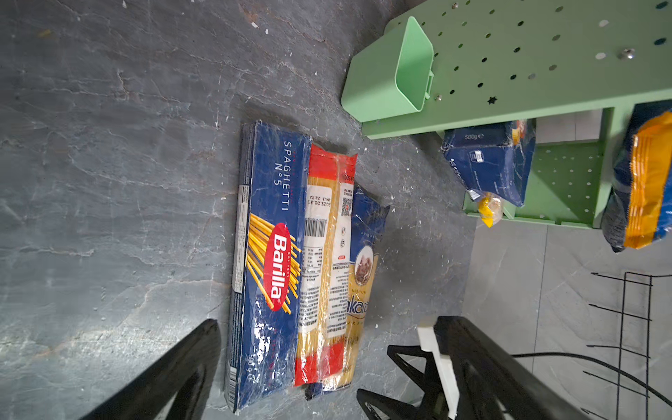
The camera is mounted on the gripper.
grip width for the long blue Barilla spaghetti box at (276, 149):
7cm.
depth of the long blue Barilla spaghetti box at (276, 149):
24cm.
